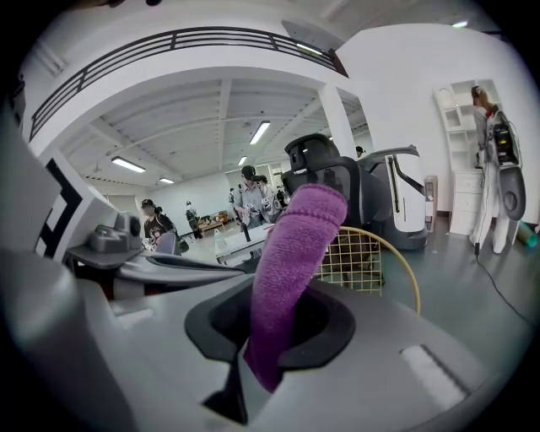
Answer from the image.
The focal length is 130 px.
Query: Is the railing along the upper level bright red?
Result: No, it's black.
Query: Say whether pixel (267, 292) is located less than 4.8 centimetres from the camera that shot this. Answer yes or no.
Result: no
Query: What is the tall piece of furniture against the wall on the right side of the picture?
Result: It's a white shelving unit with drawers at the bottom.
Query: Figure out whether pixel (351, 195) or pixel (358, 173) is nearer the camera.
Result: pixel (358, 173)
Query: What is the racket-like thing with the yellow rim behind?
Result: Behind the purple cloth item.
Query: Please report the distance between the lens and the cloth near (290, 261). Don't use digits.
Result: seven centimetres
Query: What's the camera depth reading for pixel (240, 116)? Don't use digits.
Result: two hundred thirty-three centimetres
